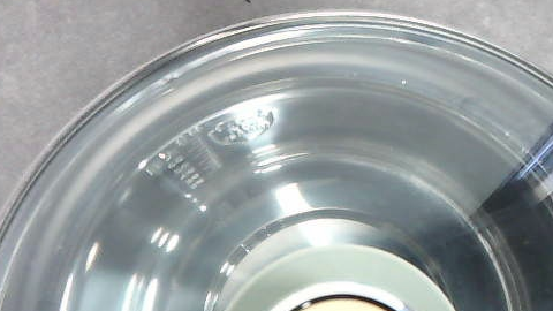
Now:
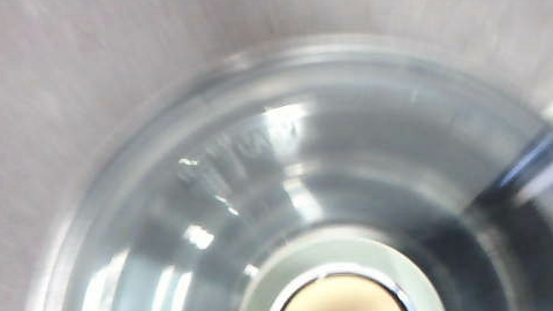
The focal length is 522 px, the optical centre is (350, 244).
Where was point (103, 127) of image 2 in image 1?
[65, 108]
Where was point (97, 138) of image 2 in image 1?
[59, 121]
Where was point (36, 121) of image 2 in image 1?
out of view
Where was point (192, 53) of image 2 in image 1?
[162, 26]
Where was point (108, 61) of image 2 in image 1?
[70, 36]
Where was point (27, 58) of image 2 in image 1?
out of view
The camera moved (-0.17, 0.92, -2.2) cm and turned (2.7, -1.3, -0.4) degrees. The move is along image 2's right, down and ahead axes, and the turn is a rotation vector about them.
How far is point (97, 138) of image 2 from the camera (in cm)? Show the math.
Same point in image 1: (59, 121)
Lens distortion: small
Without the rotation = (59, 121) rotated by (-2.7, 1.3, 0.4) degrees = (78, 146)
Disparity in x = 78 - 97 = -19 px
Pixels from centre = 78 - 350 = -272 px
Depth = (focal length * move right - pixels from centre * move ahead) / disparity = (522 * (-0.17) - (-272) * (-2.2)) / (-19) = (-88.74 - 598.4) / (-19) = -687.14 / (-19) = 36.2 cm
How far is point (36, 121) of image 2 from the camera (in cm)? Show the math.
Same point in image 1: out of view, so can't triangulate
Estimated depth ~ 36.6 cm
